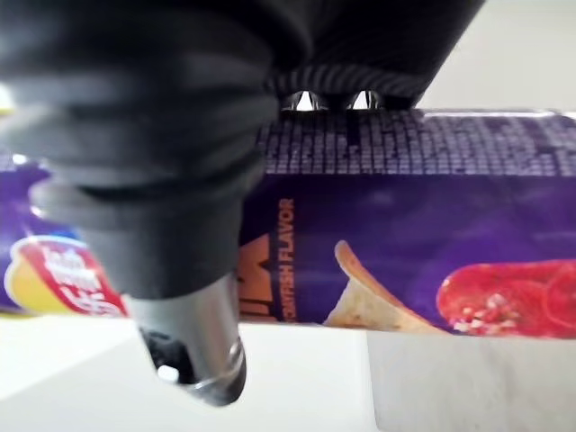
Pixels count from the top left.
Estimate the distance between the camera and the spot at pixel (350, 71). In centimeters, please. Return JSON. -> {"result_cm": 6.7}
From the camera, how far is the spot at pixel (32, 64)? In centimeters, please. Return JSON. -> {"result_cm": 3.9}
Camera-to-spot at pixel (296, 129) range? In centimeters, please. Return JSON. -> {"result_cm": 8.2}
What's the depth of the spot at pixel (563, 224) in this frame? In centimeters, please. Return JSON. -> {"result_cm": 6.8}
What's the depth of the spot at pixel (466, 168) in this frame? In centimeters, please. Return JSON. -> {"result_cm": 7.1}
